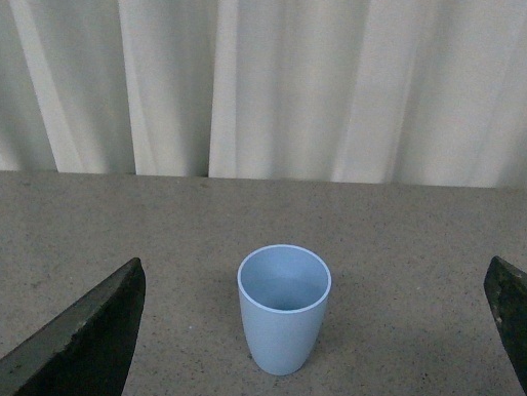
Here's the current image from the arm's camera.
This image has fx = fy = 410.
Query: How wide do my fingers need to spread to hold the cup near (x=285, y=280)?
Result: Side to side, the width of the cup near (x=285, y=280) is about 2.8 in.
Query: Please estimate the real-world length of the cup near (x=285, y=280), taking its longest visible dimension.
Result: The estimate for the length of the cup near (x=285, y=280) is 4.4 in.
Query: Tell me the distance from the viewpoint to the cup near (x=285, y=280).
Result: Judging by eye, the cup near (x=285, y=280) is 15.3 in from the camera.
